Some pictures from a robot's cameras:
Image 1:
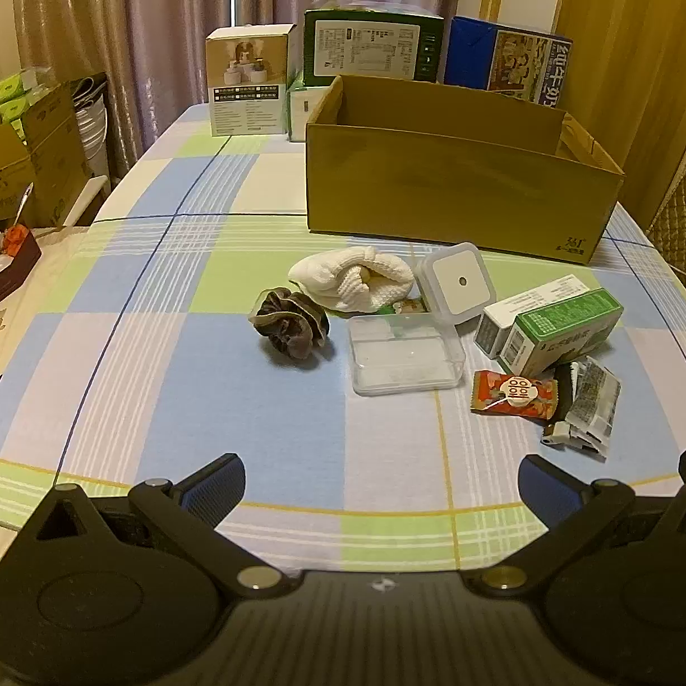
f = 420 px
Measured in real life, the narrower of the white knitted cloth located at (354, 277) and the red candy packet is the red candy packet.
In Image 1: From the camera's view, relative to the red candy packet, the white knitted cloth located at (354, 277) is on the left.
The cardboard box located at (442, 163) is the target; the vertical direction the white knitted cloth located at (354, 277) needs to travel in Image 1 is up.
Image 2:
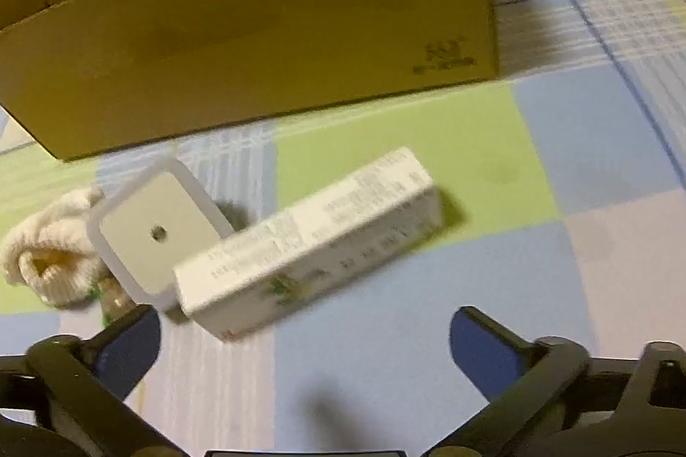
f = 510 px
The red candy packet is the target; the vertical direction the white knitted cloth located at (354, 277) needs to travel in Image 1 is down.
